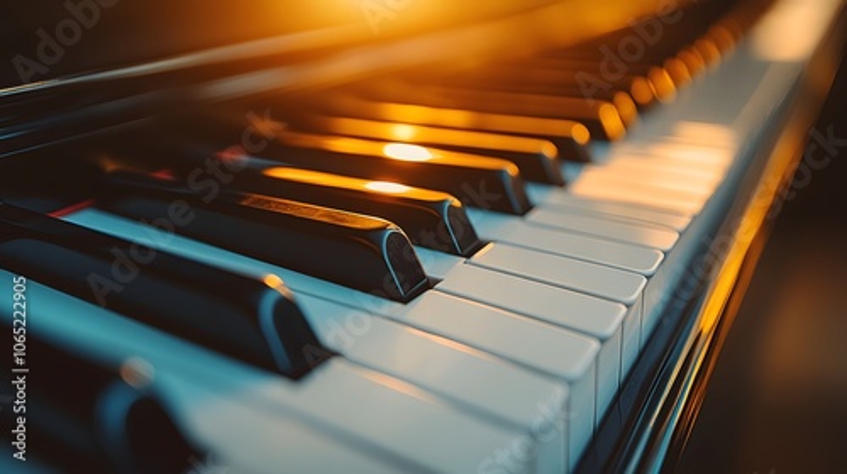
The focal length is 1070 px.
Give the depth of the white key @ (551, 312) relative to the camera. ~0.225 metres
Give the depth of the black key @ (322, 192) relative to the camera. ~0.265 metres
